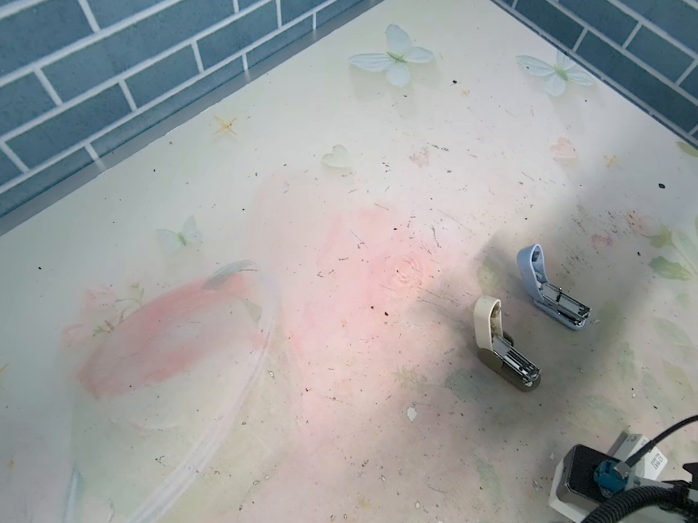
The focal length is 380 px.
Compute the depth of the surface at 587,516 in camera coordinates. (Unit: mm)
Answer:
196 millimetres
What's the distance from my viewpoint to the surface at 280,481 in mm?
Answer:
309 millimetres
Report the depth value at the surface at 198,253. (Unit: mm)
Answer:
406 millimetres
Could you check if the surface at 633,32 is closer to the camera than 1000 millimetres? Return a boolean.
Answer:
true
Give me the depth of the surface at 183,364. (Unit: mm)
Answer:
351 millimetres
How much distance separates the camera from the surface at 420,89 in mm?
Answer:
543 millimetres
